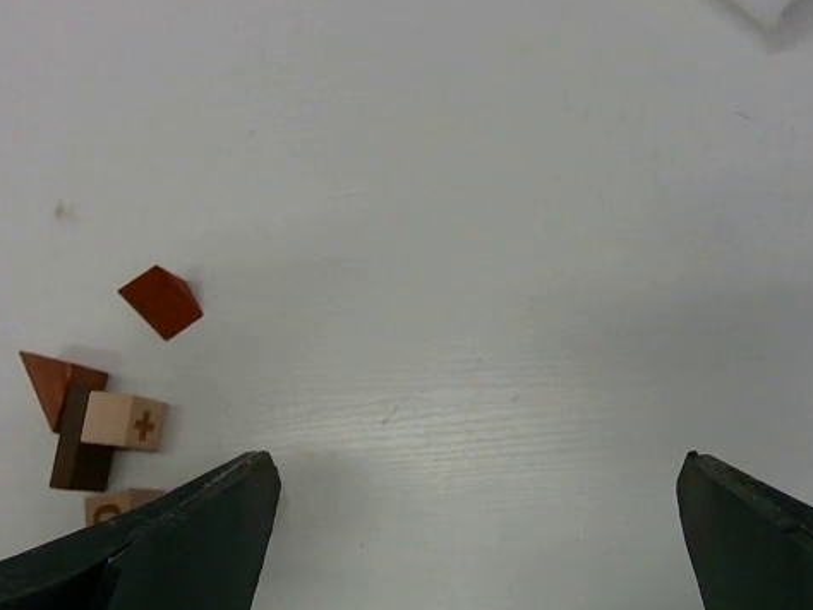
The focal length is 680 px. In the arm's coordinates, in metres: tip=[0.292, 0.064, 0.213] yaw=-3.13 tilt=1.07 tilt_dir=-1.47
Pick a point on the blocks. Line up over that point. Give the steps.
Blocks: at (122, 420)
Where the gripper would land: (548, 497)
Gap right in the image ~ -0.235 m
Gap up in the image ~ 0.043 m
Image right, in the arm's axes = (cos(yaw), sin(yaw)) = (cos(-3.13), sin(-3.13)) = (-1.000, -0.012)
Image up, in the arm's axes = (-sin(yaw), cos(yaw)) = (0.012, -1.000)
Move = gap right * image right + gap up * image up = -0.235 * (-1.000, -0.012) + 0.043 * (0.012, -1.000) = (0.236, -0.040) m
Goal = tip + move = (0.292, 0.064) + (0.236, -0.040) = (0.528, 0.024) m
Distance to move = sqrt(0.236**2 + (-0.040)**2) = 0.239 m
Already lined up (within 0.02 m)? 0.239 >= 0.02, so no
